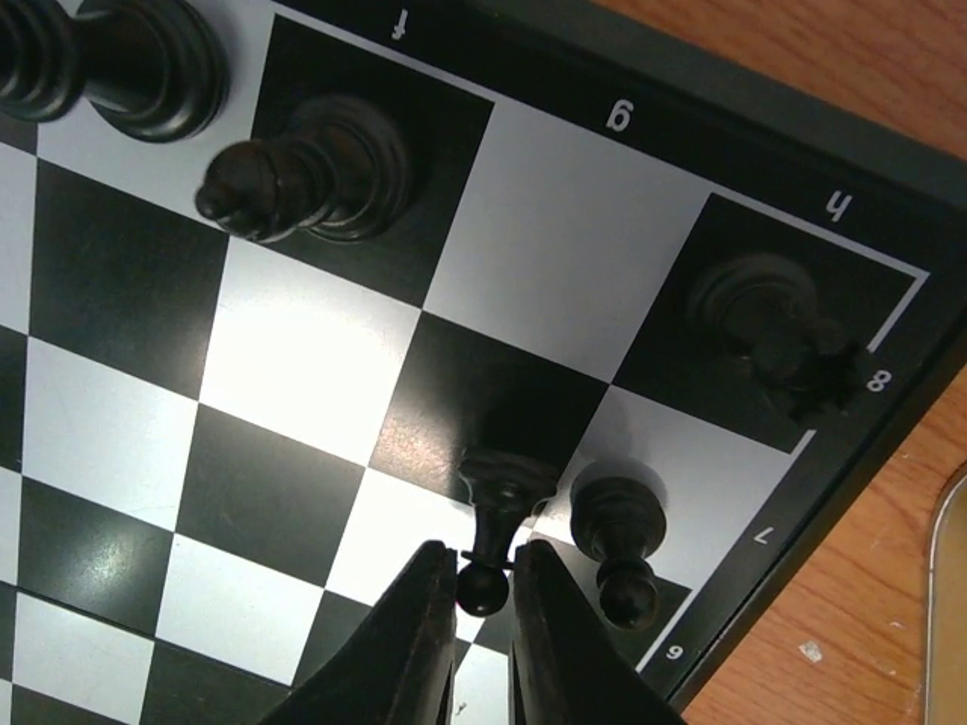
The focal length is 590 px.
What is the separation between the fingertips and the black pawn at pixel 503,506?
1.2cm
